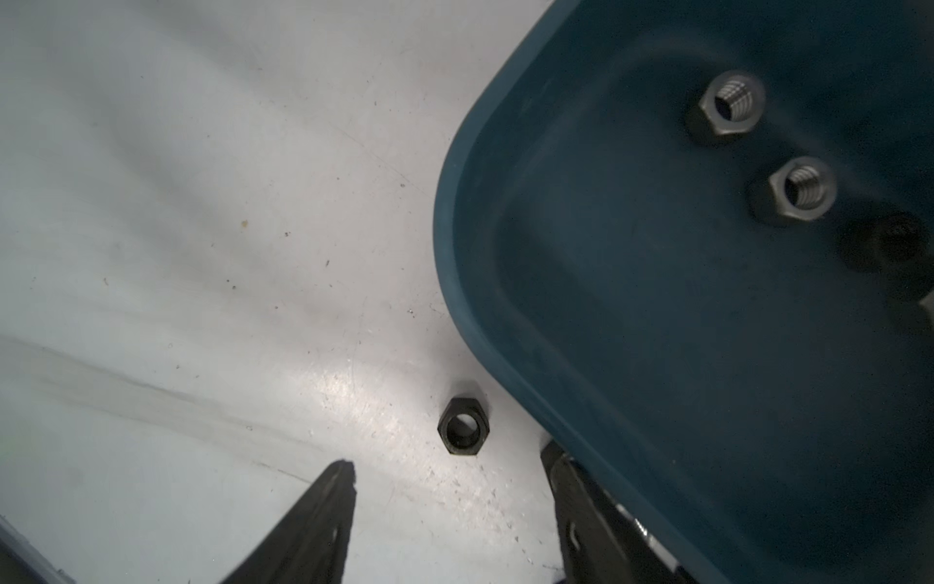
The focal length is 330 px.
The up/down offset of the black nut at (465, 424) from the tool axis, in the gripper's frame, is 0.030 m down.
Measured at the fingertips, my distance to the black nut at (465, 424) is 0.056 m.
